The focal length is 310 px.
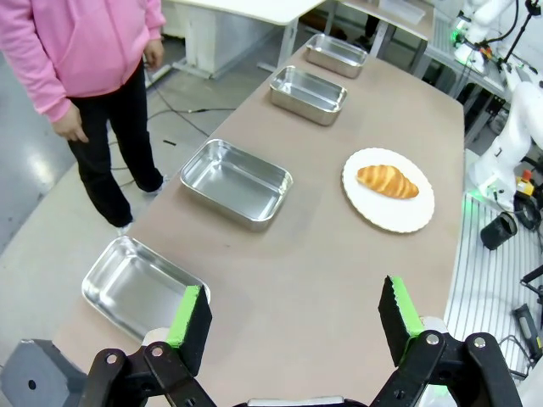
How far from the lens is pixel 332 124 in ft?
2.432

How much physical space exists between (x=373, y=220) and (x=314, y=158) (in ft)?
0.627

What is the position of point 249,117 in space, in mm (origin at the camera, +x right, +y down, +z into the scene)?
(-53, -216, 712)

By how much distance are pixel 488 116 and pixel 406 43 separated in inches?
73.84

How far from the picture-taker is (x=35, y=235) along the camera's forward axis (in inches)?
53.80

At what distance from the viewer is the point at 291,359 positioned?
44.1 cm

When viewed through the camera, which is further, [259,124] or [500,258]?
[500,258]

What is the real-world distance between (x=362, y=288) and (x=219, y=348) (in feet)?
0.876

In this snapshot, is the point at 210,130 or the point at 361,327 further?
the point at 210,130

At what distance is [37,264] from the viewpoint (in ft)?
4.236

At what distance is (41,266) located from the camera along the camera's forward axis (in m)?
1.293

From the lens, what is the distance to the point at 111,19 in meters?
0.615

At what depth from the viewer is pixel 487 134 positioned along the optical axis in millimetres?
2208

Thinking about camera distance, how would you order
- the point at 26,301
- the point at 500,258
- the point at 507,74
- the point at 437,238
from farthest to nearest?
the point at 507,74 > the point at 26,301 > the point at 500,258 > the point at 437,238

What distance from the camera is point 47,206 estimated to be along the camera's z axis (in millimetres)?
1468

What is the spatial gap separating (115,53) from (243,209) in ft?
1.891

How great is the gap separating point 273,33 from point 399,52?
1.382 metres

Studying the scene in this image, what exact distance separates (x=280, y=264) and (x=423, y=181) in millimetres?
403

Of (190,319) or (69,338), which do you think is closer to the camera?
(190,319)

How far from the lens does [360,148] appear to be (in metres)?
0.708

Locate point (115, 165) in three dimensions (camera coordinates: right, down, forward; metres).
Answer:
(-0.927, -0.252, 1.666)

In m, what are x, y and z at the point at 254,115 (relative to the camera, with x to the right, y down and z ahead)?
(-0.039, -0.222, 0.718)

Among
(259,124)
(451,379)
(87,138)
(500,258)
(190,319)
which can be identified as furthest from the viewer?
(87,138)
